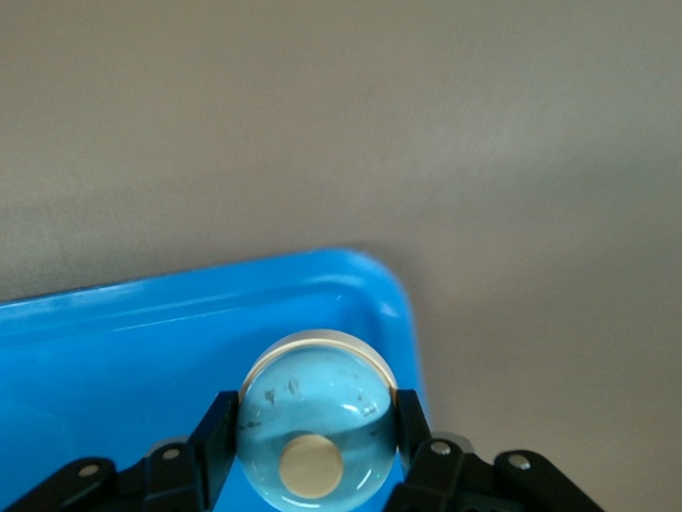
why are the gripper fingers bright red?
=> They're black, not red.
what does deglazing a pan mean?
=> Loosening browned bits with liquid
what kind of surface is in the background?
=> It's a plain, smooth grey-beige surface with a soft sheen.
Please tell me the depth of the point at column 555, row 310 as seen from the camera.
=> 219 mm
What depth does the camera see the point at column 153, row 425 at?
=> 210 mm
Along the viewing direction, how far away is the point located at column 315, row 428?
=> 130 mm
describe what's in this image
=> Two black gripper fingers hold a round, clear, dome-like object with a pale rim over the corner of a blue tray on a plain grey-beige surface.
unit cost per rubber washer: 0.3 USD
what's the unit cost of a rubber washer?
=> 0.3 USD
